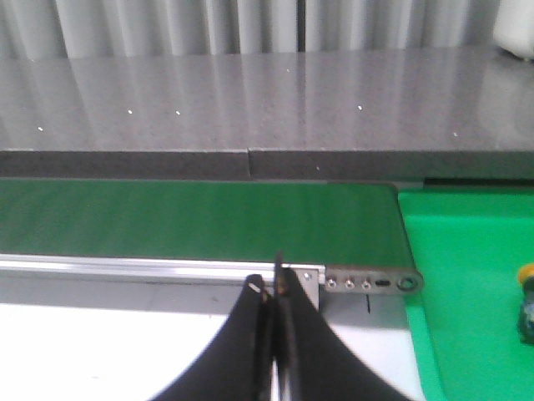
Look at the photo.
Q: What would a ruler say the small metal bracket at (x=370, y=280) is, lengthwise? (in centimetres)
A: 8.1 cm
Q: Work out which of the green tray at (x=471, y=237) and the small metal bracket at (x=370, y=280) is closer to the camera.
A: The small metal bracket
